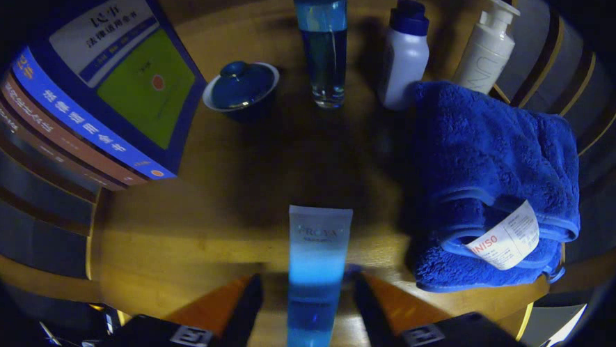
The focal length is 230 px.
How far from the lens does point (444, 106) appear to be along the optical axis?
0.122 metres

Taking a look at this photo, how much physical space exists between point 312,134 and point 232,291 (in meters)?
0.166

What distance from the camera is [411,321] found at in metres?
0.071

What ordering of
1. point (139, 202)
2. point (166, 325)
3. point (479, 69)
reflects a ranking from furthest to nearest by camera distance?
point (139, 202) → point (479, 69) → point (166, 325)

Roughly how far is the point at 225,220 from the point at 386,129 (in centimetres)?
17.8

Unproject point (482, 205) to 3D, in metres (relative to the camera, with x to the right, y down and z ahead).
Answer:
(0.093, 0.018, 0.095)

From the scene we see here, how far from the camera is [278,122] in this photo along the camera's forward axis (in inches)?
8.93

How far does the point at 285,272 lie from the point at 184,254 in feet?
0.322

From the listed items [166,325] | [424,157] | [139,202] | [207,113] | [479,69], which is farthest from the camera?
[207,113]

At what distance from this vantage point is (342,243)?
15.6 cm

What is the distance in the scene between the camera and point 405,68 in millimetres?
154

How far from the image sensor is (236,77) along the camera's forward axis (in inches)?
7.27

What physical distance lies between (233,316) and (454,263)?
0.125 m

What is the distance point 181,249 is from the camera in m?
0.177

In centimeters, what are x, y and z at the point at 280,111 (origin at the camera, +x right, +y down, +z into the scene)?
(-2.9, -7.6, 23.4)

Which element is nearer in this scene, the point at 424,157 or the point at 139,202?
the point at 424,157

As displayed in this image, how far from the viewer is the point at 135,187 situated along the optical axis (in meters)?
0.215

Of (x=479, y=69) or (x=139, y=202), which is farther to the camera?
(x=139, y=202)

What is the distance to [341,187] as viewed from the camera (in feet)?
0.614

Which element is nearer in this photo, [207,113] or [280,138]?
[280,138]

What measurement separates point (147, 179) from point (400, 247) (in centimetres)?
26.8

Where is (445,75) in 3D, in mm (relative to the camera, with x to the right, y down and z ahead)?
(177, -151, 233)

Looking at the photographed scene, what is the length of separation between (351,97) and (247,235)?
0.618ft
